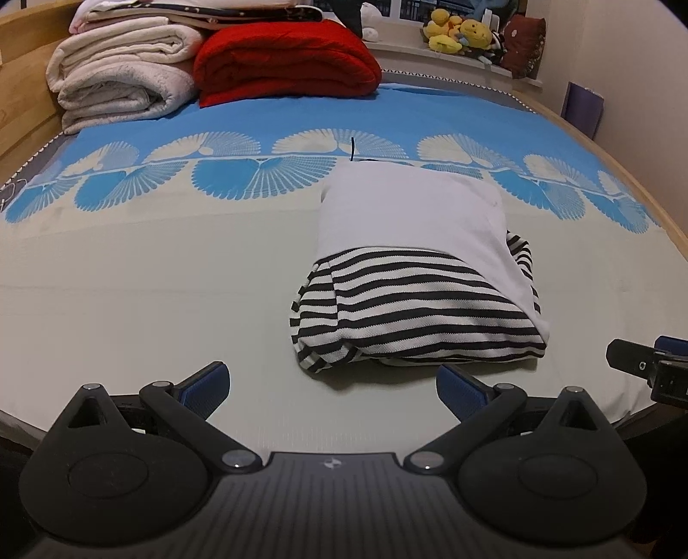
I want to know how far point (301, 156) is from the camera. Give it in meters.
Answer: 0.608 m
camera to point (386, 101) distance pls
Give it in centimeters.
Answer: 89.2 cm
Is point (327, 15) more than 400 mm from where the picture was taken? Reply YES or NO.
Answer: YES
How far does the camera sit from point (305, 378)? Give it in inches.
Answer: 11.9 in
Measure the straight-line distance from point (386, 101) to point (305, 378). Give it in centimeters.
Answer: 92.2 cm
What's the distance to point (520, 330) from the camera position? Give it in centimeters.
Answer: 27.1 cm
